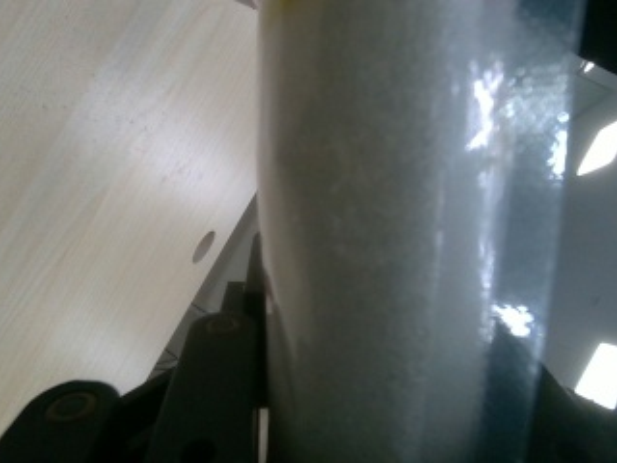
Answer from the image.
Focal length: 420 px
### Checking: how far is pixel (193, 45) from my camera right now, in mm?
301

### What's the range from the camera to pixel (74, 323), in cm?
35.5

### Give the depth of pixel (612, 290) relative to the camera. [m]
2.615

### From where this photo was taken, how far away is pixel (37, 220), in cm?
24.8

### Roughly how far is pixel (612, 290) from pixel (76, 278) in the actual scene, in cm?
306.9

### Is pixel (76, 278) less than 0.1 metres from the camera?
no

